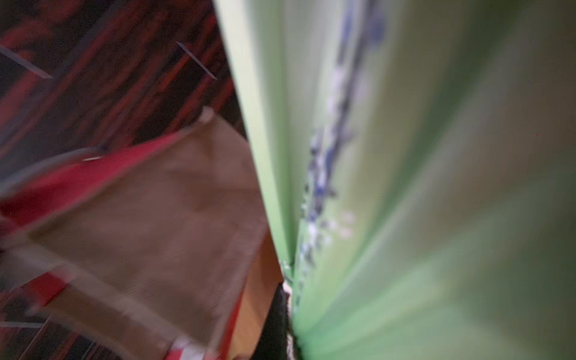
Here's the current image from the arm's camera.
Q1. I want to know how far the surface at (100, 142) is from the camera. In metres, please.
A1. 0.442

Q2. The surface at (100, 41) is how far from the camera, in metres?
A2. 0.403

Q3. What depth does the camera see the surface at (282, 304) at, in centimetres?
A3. 7.9

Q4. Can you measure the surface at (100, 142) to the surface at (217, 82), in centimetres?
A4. 30.0

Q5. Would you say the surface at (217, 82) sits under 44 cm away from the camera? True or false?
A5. False.

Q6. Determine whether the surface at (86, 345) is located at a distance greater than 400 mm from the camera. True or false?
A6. True.

